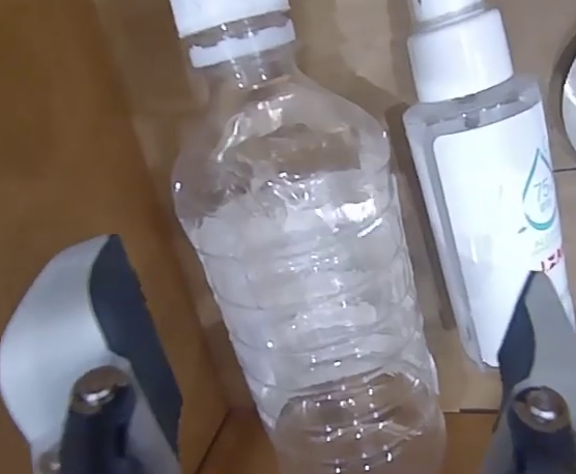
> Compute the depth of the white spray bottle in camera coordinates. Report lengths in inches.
roughly 5.4 inches
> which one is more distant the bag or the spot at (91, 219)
I don't see any bag in this image.
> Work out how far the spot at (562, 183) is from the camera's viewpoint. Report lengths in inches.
roughly 6.5 inches
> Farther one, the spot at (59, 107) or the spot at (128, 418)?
the spot at (59, 107)
